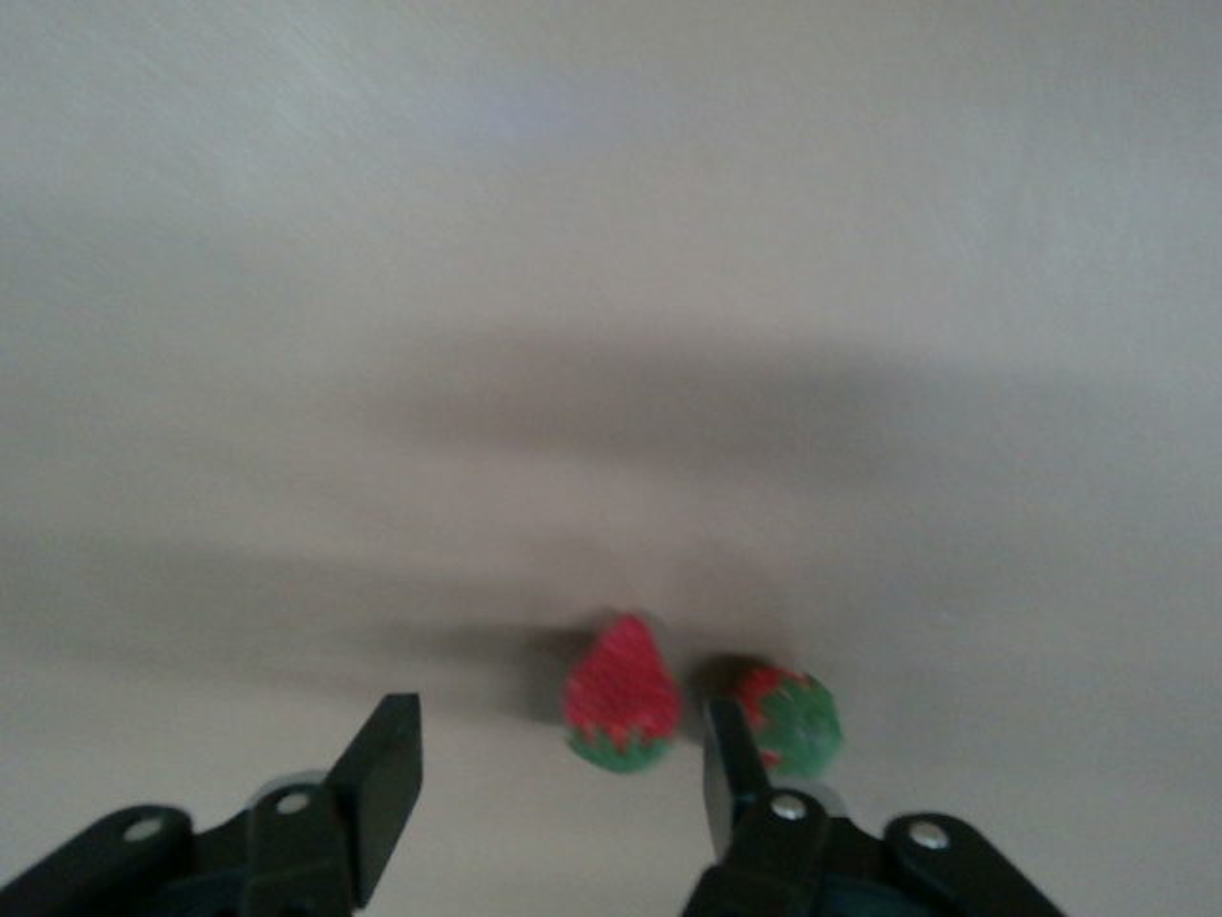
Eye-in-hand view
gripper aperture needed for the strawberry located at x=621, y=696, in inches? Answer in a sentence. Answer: Edge to edge, the strawberry located at x=621, y=696 spans 1.2 in.
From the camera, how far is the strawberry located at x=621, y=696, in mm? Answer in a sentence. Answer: Along the camera's viewing axis, the strawberry located at x=621, y=696 is 195 mm out.
